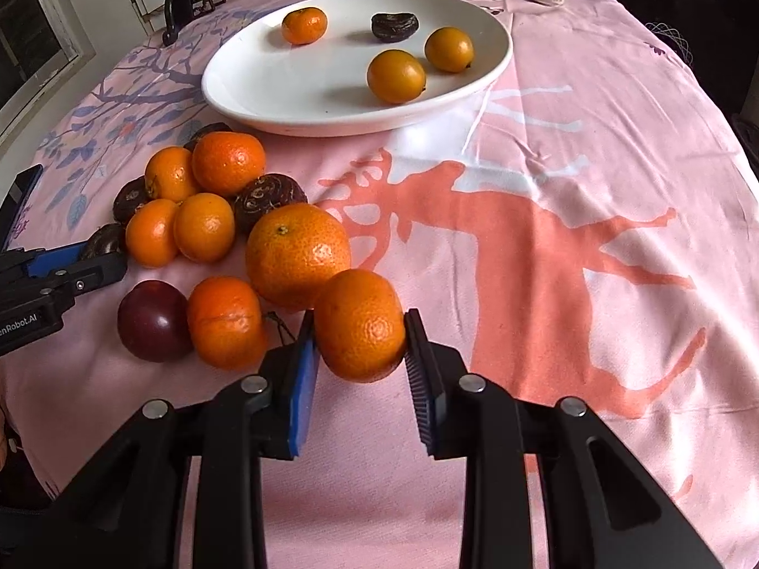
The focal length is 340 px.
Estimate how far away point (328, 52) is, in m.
0.280
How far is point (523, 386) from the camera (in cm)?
11.8
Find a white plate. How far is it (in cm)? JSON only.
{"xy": [259, 83], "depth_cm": 26.3}
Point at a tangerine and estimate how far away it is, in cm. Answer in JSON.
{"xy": [361, 324], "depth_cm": 9.9}
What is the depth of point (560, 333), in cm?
12.6
